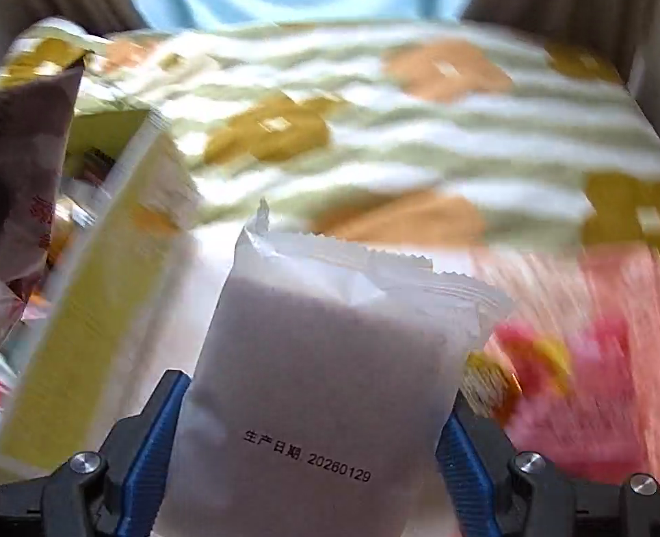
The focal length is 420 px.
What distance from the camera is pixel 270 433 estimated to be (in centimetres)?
9.7

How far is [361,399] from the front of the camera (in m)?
0.10

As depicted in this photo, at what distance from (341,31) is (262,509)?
1.07m

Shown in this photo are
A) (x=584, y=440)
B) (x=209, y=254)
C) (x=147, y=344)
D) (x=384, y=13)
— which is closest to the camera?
(x=584, y=440)

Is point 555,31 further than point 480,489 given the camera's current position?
Yes

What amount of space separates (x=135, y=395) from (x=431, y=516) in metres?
0.22

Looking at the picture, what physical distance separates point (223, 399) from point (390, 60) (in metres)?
0.92

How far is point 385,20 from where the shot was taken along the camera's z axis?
37.22 inches

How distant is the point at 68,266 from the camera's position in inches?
8.10

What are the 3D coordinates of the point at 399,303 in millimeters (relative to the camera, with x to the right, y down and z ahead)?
(17, 8, 100)

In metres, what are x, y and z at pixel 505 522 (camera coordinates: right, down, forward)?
(0.035, 0.050, 0.067)

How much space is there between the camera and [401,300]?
0.331 ft

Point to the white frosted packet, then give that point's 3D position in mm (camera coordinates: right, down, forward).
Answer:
(331, 421), at (1, 37, 96)

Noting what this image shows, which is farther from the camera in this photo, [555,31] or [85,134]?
[555,31]

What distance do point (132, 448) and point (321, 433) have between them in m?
0.04

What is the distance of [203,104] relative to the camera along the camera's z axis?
33.34 inches

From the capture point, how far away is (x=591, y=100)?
0.72 meters

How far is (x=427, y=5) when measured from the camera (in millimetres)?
1154
